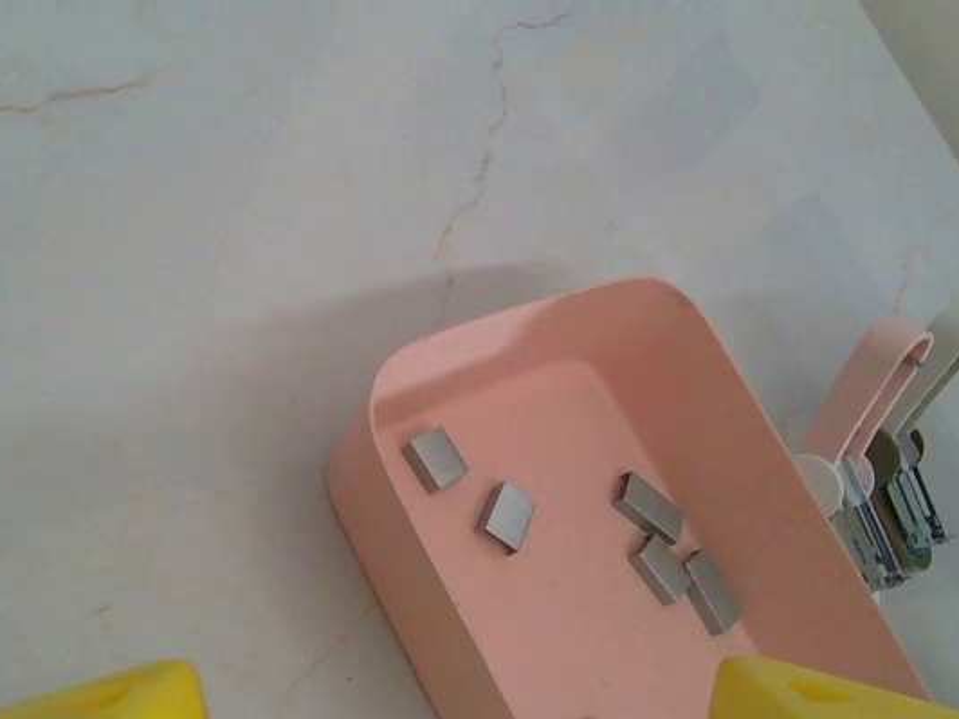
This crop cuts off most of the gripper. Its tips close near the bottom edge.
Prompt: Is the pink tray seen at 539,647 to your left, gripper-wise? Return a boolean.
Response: false

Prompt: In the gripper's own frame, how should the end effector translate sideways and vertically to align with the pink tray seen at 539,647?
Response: right by 0.9 inches and down by 2.7 inches

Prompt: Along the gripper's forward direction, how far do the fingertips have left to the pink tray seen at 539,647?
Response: 3.3 inches

